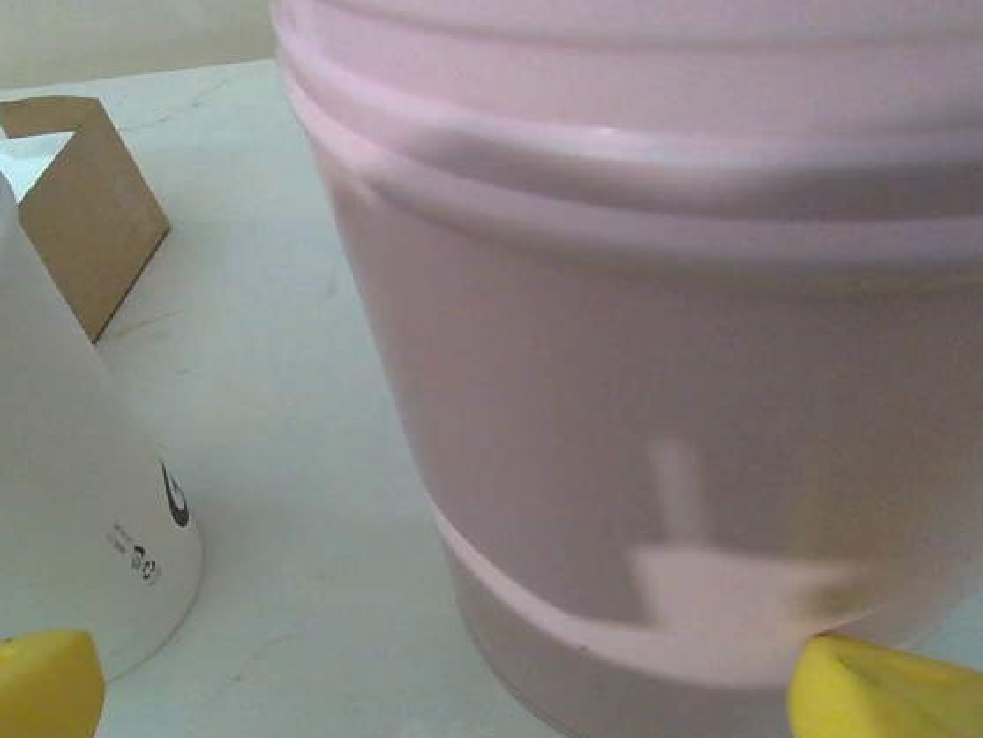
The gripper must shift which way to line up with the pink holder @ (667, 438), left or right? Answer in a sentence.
Compared with the jaws, the pink holder @ (667, 438) is off to the right.
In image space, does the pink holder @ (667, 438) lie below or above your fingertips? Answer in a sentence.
In the picture, the pink holder @ (667, 438) is above the fingertips.
